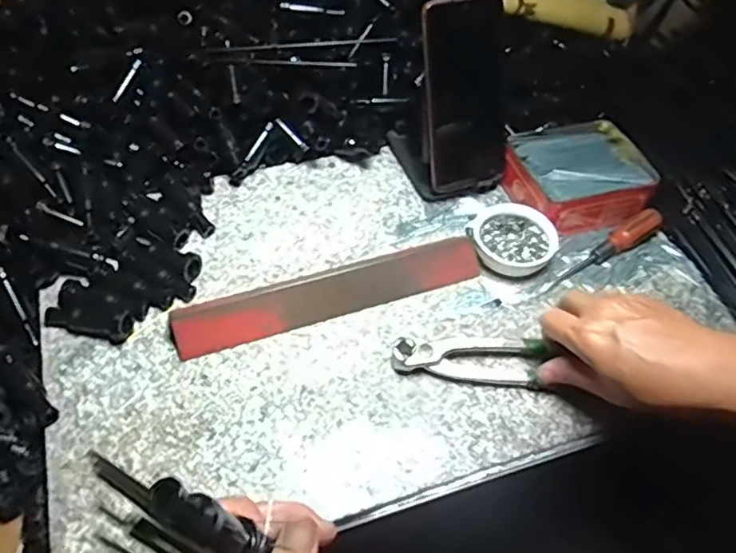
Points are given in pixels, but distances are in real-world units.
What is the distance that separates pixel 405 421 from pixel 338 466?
2.43 inches

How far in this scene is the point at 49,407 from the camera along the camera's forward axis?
44.8 cm

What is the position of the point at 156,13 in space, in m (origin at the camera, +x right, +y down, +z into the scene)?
(-0.212, -0.263, 0.626)

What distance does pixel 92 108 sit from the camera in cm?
56.9

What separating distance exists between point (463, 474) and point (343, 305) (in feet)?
0.550

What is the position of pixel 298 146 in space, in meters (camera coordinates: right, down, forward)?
(-0.071, -0.133, 0.643)

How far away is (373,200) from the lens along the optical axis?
623mm

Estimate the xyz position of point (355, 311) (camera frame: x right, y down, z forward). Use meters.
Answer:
(-0.011, 0.030, 0.532)

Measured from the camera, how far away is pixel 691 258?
592mm

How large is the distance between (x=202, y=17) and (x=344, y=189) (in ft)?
0.748

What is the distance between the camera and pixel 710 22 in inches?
27.41

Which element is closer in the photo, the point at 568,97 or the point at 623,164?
the point at 623,164

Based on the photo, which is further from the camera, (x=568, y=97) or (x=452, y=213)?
(x=568, y=97)

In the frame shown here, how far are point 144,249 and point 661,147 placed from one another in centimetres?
50.2

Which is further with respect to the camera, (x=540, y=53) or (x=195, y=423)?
(x=540, y=53)

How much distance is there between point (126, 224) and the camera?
0.559 metres

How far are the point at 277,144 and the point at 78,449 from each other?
1.148 ft

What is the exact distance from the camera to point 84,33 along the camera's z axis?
615 mm

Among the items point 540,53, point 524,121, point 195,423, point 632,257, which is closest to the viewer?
point 195,423

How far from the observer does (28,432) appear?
0.444 meters

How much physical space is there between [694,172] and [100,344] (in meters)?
0.562

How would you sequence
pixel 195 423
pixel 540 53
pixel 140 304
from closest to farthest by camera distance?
pixel 195 423 → pixel 140 304 → pixel 540 53

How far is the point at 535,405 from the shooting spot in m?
0.482
